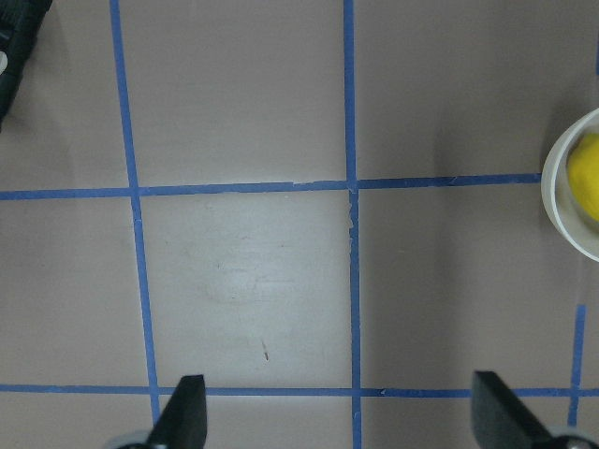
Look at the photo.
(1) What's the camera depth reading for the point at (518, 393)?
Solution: Roughly 48.8 centimeters.
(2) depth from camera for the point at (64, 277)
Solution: Roughly 50.9 centimeters.
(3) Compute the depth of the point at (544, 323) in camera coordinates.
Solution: Roughly 47.1 centimeters.
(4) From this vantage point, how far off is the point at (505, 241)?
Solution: Roughly 46.0 centimeters.
